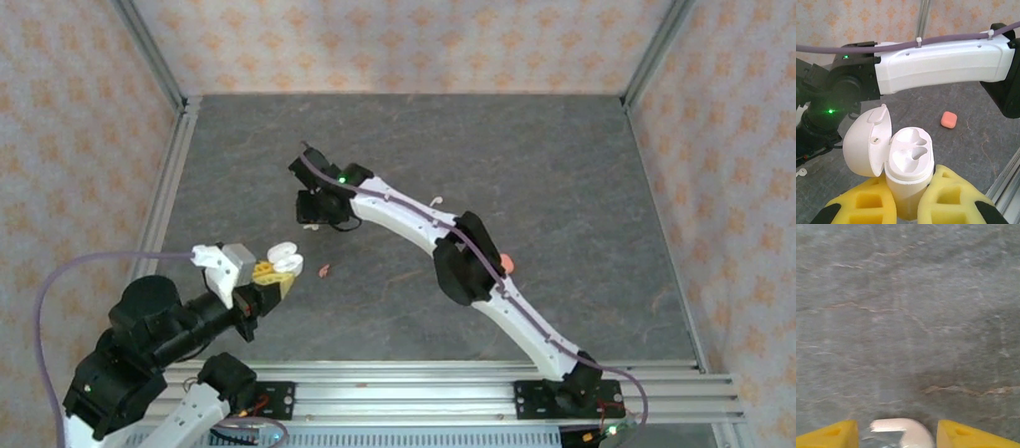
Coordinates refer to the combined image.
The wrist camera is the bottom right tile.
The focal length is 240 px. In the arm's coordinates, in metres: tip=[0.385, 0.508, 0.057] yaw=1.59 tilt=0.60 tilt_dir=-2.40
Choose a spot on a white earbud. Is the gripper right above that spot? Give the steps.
White earbud: pixel (915, 435)
Where the gripper would land: (920, 411)
Offset right in the picture ≈ 0.000 m
Offset up in the picture ≈ -0.011 m
Picture right, in the arm's axes = (cos(yaw), sin(yaw)) = (cos(1.59), sin(1.59)) = (-0.019, 1.000)
Picture up, in the arm's axes = (-sin(yaw), cos(yaw)) = (-1.000, -0.019)
Move = offset right × picture right + offset up × picture up = 0.000 × (-0.019, 1.000) + (-0.011) × (-1.000, -0.019) = (0.011, 0.000) m
New position = tip + move = (0.385, 0.508) + (0.011, 0.000) = (0.396, 0.508) m
Length of the move = √(0.011² + 0.000²) = 0.011 m
Lined up (within 0.02 m)? 0.011 < 0.02, so yes
